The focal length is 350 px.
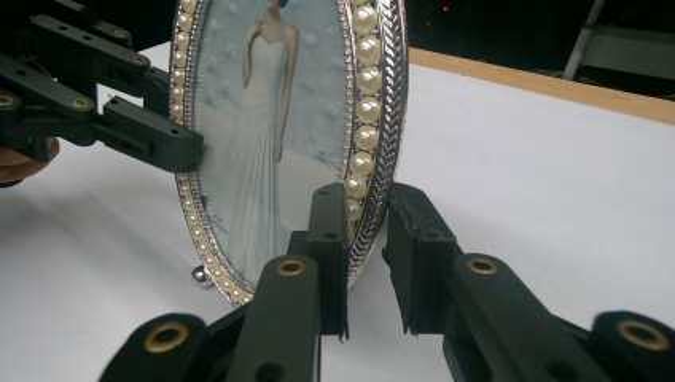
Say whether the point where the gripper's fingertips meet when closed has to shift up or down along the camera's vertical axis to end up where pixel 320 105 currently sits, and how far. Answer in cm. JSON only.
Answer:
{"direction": "up", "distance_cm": 3.3}

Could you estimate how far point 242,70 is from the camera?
0.136 m

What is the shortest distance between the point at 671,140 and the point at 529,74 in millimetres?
173

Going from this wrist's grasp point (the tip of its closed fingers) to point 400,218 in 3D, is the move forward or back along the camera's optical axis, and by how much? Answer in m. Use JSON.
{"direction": "back", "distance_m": 0.028}

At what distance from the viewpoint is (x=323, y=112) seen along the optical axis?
0.109m

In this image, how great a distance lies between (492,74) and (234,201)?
1.246ft

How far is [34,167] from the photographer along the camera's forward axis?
0.194 meters

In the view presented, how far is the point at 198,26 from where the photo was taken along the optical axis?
15.1cm

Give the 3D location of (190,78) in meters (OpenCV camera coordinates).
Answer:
(-0.069, -0.053, 0.163)

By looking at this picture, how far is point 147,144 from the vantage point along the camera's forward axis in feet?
0.504

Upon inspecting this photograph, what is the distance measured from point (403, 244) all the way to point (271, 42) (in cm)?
8.6

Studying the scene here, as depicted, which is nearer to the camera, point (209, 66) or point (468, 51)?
point (209, 66)

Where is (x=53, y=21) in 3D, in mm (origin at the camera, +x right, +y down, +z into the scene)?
(-136, -81, 165)

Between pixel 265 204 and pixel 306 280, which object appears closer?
pixel 306 280

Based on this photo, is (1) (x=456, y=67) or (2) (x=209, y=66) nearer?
(2) (x=209, y=66)

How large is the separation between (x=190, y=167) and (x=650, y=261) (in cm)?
25.4

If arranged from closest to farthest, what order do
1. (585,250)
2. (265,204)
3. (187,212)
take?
(265,204) < (187,212) < (585,250)

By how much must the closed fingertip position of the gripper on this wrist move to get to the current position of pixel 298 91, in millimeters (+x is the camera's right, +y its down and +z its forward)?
(-22, -40, 3)

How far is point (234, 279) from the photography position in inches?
6.58

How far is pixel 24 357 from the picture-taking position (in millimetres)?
165

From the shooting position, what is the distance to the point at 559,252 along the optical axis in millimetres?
200

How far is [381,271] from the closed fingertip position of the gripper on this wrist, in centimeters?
9.2

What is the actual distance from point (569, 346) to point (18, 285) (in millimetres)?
260

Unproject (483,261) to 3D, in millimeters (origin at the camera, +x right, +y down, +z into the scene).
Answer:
(30, 14, 70)

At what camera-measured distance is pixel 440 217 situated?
8.1cm

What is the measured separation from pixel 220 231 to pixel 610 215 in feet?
0.785

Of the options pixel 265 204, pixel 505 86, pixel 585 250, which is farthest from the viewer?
pixel 505 86
